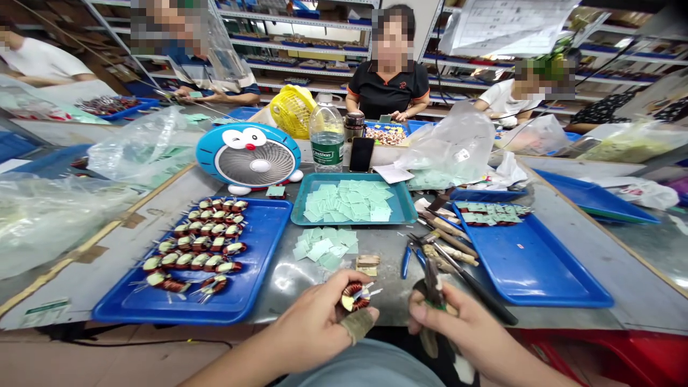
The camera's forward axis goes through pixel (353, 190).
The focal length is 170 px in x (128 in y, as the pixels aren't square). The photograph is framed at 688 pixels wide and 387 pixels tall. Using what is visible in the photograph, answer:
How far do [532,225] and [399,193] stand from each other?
1.399 feet

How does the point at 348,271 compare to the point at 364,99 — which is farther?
the point at 364,99

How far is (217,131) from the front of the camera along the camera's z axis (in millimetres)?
368

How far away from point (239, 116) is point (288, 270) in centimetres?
111.7

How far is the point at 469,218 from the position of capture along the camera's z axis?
1.573 ft

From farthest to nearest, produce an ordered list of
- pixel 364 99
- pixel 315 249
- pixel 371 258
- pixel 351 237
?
pixel 364 99 → pixel 351 237 → pixel 315 249 → pixel 371 258

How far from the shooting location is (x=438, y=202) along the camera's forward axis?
1.633ft

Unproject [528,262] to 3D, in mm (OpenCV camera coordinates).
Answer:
(453, 246, 440)

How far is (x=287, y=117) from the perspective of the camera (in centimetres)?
61.1

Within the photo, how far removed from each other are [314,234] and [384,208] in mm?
215

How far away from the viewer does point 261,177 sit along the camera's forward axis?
0.480 metres

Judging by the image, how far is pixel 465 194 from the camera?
55.3 cm

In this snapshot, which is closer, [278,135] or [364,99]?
[278,135]

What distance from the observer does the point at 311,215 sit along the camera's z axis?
0.476 metres

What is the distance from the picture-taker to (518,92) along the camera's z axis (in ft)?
3.060

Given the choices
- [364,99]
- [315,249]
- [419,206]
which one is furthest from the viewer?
[364,99]

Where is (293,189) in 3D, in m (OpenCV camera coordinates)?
(-0.197, -0.007, 0.561)

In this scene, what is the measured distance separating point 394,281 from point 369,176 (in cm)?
40.2

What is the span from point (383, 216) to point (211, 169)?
0.466m

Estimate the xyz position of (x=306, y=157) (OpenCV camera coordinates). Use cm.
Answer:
(-17.8, -17.4, 65.7)

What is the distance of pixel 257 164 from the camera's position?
44.4cm

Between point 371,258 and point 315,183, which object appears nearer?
point 371,258

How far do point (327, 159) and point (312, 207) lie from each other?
0.660ft
